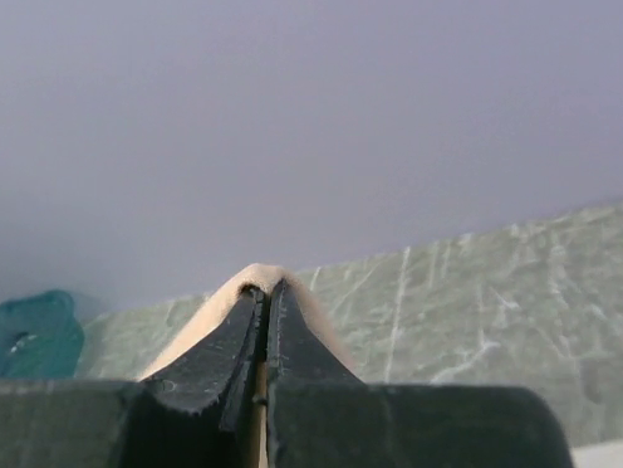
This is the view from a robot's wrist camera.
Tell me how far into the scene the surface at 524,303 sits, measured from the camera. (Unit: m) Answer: It's 0.667 m away.
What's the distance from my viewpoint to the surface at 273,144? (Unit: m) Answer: That's 0.658 m.
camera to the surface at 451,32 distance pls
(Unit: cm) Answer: About 55.1 cm.
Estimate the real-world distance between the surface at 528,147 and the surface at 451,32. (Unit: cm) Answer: Somewhere around 20.5 cm.
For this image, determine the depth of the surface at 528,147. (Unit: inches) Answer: The depth is 26.2 in.
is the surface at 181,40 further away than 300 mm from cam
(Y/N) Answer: Y
